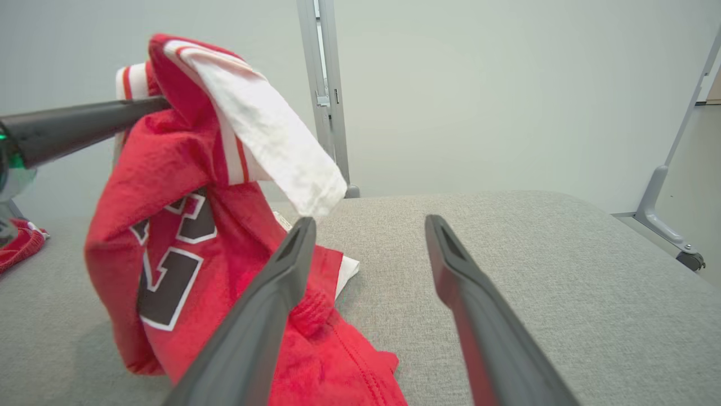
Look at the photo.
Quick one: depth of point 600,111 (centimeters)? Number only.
68.0
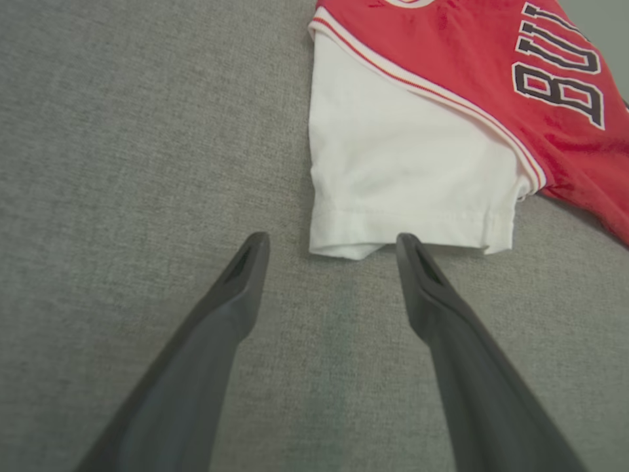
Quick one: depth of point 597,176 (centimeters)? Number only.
20.0
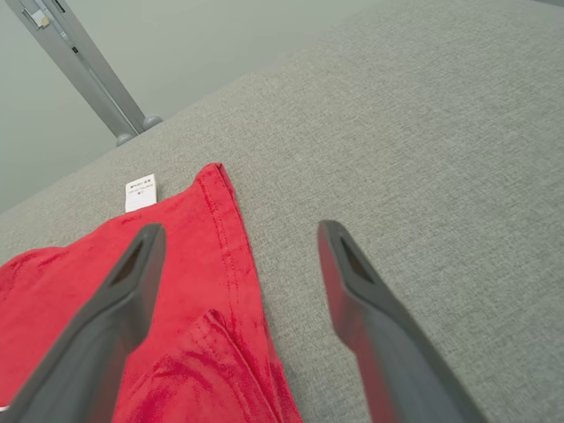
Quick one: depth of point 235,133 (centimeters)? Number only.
32.8
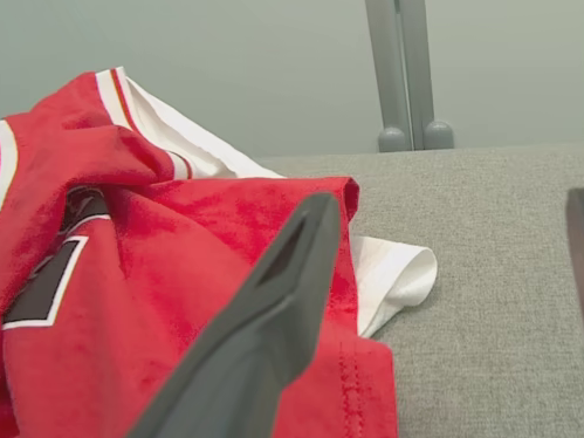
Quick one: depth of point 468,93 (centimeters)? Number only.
67.2
